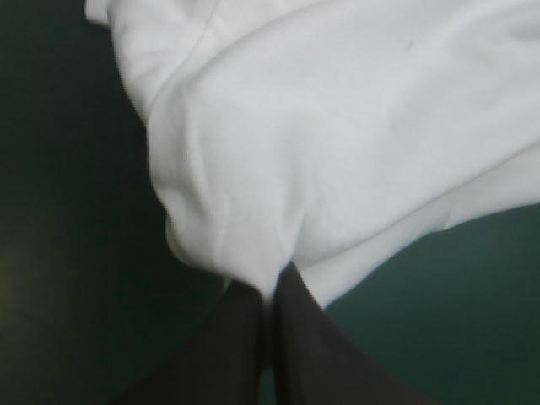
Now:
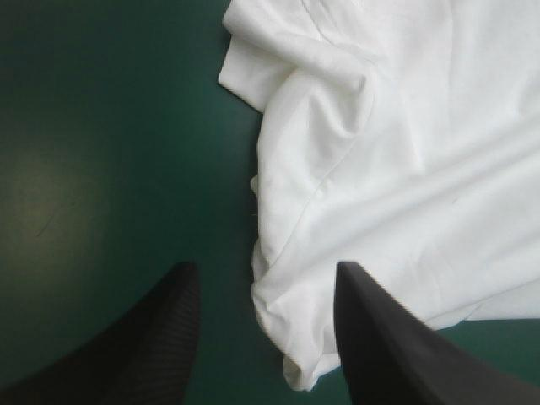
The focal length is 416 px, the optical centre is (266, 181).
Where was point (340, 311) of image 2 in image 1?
on the gripper
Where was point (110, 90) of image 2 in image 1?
out of view
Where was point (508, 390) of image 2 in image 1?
on the gripper
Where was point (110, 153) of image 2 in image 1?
out of view
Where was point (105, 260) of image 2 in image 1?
out of view
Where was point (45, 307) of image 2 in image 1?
out of view
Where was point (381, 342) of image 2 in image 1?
on the gripper
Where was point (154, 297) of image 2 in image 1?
on the gripper
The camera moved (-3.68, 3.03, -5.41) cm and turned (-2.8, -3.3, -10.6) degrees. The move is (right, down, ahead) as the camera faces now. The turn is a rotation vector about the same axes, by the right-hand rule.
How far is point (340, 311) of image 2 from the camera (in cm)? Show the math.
Match in image 1: it moves with the camera, so can't triangulate
Depth: about 11.1 cm
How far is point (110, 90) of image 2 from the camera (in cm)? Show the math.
Match in image 1: out of view, so can't triangulate
Depth: about 25.2 cm
